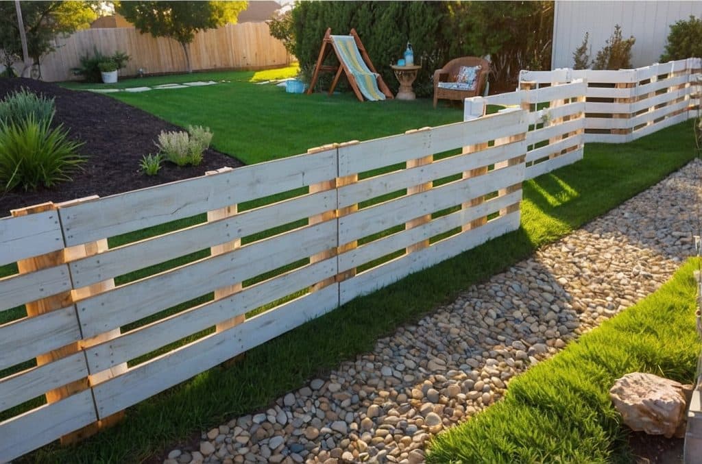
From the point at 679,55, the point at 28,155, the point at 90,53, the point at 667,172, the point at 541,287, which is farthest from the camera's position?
the point at 90,53

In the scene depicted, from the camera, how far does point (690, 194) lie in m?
6.79

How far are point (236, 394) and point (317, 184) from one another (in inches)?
54.3

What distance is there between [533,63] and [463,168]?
10.4m

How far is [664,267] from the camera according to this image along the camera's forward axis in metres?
5.01

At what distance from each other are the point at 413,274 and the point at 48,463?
9.19ft

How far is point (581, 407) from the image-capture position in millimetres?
3100

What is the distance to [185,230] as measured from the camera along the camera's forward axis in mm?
3076

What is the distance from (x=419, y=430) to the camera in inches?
122

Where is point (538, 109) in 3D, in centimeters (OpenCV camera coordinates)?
(321, -210, 1030)

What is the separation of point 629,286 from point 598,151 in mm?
4670

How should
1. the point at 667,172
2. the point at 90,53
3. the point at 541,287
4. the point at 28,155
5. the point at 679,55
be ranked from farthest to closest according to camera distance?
1. the point at 90,53
2. the point at 679,55
3. the point at 667,172
4. the point at 28,155
5. the point at 541,287

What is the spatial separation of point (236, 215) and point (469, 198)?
239cm

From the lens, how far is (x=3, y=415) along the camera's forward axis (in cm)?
314

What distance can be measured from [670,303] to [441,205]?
1774 millimetres

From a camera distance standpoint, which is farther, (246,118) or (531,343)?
(246,118)

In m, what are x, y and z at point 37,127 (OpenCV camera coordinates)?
(-3.42, -1.14, 6.56)

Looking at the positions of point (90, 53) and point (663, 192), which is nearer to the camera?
point (663, 192)

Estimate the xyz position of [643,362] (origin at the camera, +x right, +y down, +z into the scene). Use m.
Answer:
(1.69, 0.75, 3.48)

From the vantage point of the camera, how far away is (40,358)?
270 centimetres

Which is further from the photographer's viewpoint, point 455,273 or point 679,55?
point 679,55

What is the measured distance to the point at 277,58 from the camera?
3038cm

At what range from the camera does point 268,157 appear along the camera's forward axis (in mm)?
8086
